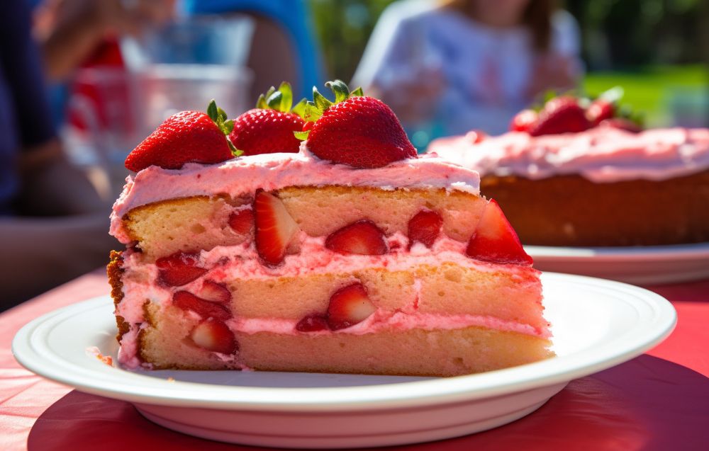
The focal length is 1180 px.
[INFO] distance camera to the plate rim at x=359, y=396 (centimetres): 31.7
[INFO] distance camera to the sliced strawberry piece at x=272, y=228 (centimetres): 42.1
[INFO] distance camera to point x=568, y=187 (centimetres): 57.4
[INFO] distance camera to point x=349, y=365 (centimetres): 42.4
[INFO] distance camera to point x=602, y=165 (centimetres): 57.3
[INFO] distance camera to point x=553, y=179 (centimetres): 57.9
